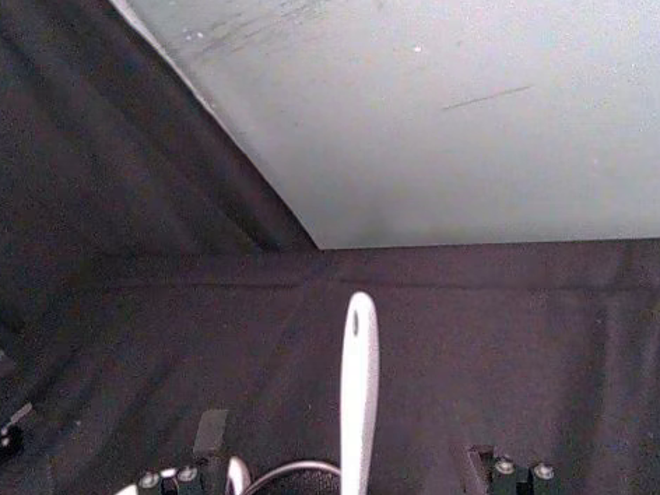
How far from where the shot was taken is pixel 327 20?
0.696 metres

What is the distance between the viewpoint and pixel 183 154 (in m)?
0.941

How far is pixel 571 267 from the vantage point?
368 mm

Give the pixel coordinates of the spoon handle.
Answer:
(358, 404)

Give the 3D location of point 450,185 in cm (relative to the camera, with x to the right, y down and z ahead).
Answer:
(18.1, -9.4, 83.5)

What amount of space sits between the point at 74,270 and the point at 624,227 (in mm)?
838

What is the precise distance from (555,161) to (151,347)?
54.8cm

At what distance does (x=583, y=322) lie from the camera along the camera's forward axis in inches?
13.35

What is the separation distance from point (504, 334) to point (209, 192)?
0.728 m

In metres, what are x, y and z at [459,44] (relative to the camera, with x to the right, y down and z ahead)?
(0.152, -0.240, 0.644)

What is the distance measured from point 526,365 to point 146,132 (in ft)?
2.471

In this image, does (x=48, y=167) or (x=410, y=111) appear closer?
(x=410, y=111)

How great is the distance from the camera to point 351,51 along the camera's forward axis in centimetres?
71.8

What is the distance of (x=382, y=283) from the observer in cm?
45.8

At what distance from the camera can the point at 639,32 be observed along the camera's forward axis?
55.3 cm

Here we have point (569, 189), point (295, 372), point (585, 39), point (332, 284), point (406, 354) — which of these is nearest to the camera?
point (406, 354)

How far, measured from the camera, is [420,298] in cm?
42.5

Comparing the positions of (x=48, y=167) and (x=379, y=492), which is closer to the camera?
(x=379, y=492)
